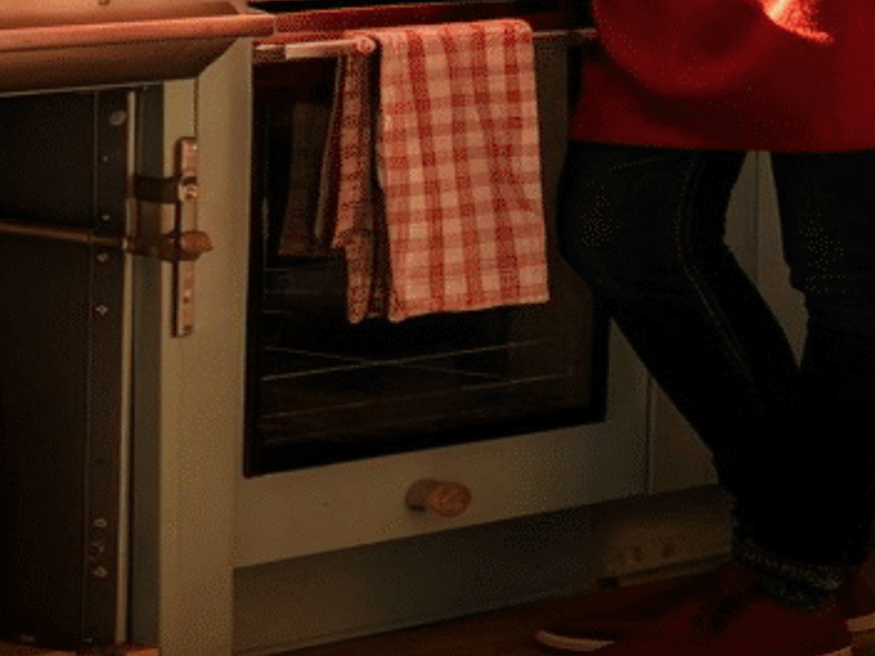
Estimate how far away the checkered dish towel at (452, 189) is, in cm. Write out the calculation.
Opposite edges: (439, 23), (439, 313)
Actual size ≈ 27.0 cm
Size in the image = 313 − 23 = 290 px
Focal length ≈ 2980 px
Depth = focal length × actual size ÷ size in the image = 2980 × 27.0 ÷ 290 = 277.4 cm
